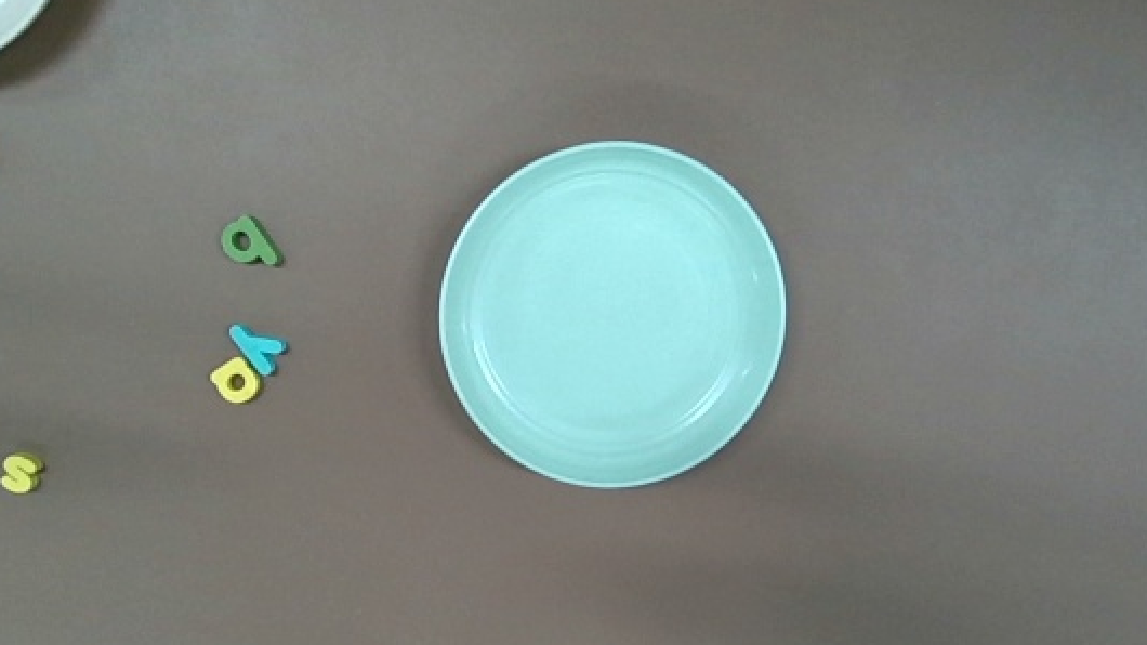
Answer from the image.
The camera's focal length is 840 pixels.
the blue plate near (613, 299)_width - 198 mm.
